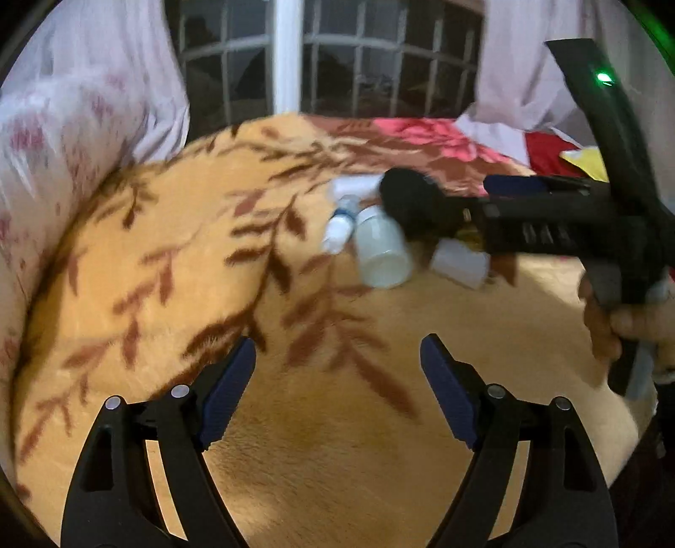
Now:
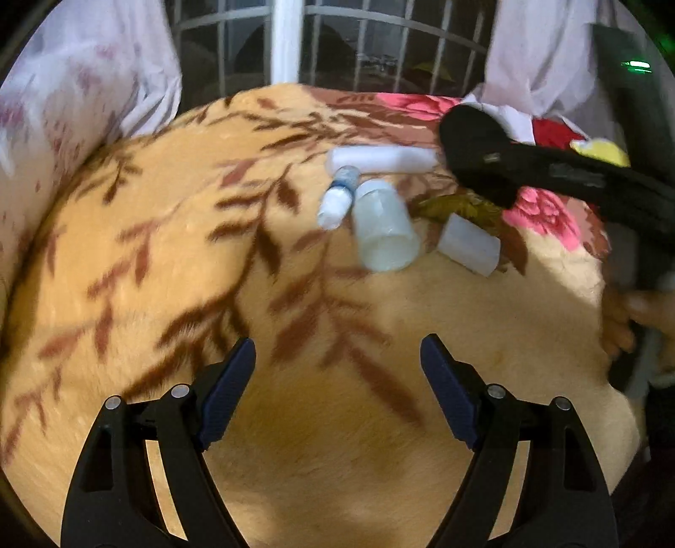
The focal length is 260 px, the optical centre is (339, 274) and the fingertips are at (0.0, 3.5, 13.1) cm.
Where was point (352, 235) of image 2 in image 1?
[353, 257]
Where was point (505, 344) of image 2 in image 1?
[499, 350]
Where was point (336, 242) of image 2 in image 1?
[340, 264]
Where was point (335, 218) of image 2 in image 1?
[338, 243]
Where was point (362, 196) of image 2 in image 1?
[361, 222]
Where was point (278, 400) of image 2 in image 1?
[289, 400]
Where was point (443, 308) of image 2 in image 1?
[438, 319]
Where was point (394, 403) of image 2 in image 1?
[395, 404]
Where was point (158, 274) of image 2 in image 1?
[181, 294]
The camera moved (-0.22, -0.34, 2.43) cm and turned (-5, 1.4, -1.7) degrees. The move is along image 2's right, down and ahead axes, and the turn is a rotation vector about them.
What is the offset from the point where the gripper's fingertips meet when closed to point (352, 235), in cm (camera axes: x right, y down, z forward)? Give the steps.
Same point in image 1: (353, 257)
Lens distortion: small
Without the rotation = (353, 257) rotated by (5, -1.4, 1.7) degrees = (348, 234)
Parallax in x = 348 − 352 = -4 px, too small to triangulate
Depth by eye ≈ 19.8 cm
Right of the camera = (x − centre x) × depth / focal length = (352 − 339) × 19.8 / 260 = 1.0 cm
Down from the camera = (y − centre y) × depth / focal length = (235 − 274) × 19.8 / 260 = -3.0 cm
From the fingertips = (right, down, depth) − fingertips = (1.0, -3.0, 19.8) − (0.0, 3.5, 13.1) = (1.0, -6.5, 6.7) cm
Would the fingertips close on that exact spot? no
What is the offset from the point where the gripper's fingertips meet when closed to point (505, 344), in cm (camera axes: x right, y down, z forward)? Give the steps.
Same point in image 1: (499, 350)
Lens distortion: too large to triangulate
Depth by eye ≈ 14.3 cm
Right of the camera ≈ 11.0 cm
Down from the camera ≈ 4.7 cm
From the fingertips = (right, down, depth) − fingertips = (11.0, 4.7, 14.3) − (0.0, 3.5, 13.1) = (11.0, 1.2, 1.2) cm
Would the fingertips close on that exact spot? no
